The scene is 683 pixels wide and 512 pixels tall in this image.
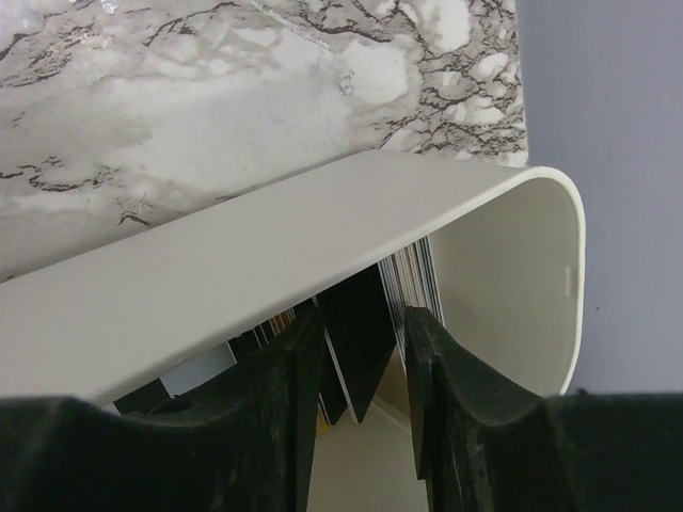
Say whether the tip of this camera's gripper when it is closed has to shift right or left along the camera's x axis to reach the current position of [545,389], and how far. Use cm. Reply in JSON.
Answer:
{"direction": "right", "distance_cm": 7.0}

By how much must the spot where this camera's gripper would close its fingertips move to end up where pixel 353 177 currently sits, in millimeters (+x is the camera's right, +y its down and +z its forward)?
(-3, -46, 8)

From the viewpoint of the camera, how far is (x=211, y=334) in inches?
3.51

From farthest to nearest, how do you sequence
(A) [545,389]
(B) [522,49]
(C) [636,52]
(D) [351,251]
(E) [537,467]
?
(B) [522,49], (C) [636,52], (A) [545,389], (D) [351,251], (E) [537,467]

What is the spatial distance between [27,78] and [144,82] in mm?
27

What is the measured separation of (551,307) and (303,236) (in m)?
0.095

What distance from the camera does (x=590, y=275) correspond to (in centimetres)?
31.8

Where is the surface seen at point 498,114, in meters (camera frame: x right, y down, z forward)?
(0.078, -0.070, 0.222)

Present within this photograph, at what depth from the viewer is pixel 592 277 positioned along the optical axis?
0.317 metres

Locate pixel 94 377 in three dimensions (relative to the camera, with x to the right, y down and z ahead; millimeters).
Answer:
(-42, 21, 83)

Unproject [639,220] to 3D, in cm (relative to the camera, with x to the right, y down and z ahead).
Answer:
(18.4, -2.2, 26.7)

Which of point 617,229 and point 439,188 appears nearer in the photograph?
point 439,188

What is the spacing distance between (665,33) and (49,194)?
0.855 feet

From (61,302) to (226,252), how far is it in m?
0.038

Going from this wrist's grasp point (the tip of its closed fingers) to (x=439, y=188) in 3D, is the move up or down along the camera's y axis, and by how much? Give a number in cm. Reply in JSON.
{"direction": "up", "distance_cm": 3.9}

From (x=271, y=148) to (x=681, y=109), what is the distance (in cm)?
20.5

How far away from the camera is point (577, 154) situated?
27.8cm

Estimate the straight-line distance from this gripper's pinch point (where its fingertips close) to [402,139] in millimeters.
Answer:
84

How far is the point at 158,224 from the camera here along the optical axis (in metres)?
0.150

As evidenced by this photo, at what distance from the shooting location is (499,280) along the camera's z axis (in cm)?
17.5

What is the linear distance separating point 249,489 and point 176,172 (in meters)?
0.111

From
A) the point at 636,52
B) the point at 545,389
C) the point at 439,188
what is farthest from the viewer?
the point at 636,52

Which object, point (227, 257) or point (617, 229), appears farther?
point (617, 229)

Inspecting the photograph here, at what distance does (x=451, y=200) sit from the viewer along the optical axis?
0.402 ft

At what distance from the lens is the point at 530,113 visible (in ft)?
0.951

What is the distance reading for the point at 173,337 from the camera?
0.090 metres
